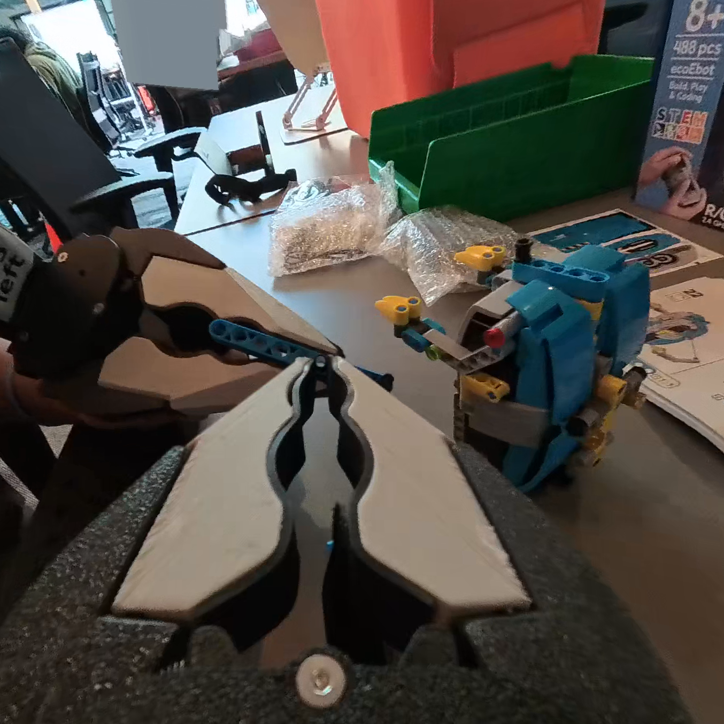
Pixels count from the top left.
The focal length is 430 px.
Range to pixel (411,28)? That's 597 millimeters.
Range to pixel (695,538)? That's 210 millimeters.
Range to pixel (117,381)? That's 174 millimeters.
